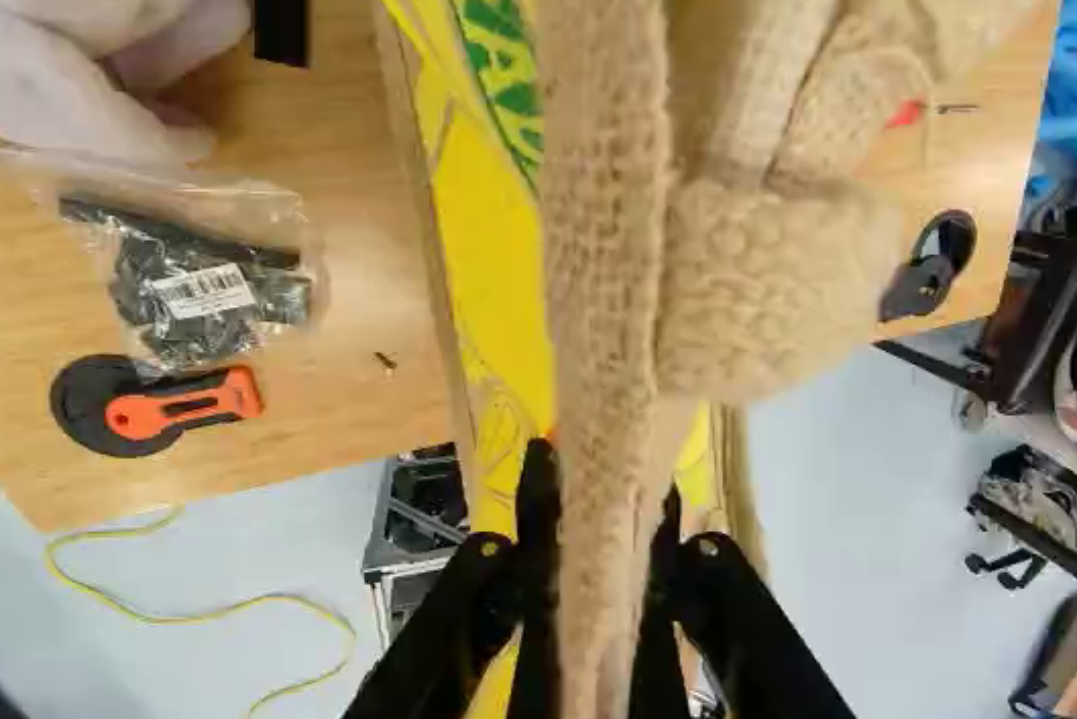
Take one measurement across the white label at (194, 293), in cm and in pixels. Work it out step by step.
Physical size ≈ 5.6 cm
Endpoints: (162, 300), (246, 284)
Size in the image = sqrt((246 - 162)^2 + (300 - 284)^2) = 86 px
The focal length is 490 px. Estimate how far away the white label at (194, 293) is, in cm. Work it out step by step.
Distance from the camera = focal length * physical size / size in the image = 490 * 5.6 / 86 = 31.9 cm
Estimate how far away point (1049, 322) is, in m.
1.076
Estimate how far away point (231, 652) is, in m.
1.280
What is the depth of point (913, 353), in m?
1.383
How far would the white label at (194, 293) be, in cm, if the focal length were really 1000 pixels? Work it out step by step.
Distance from the camera = focal length * physical size / size in the image = 1000 * 5.6 / 86 = 65.1 cm
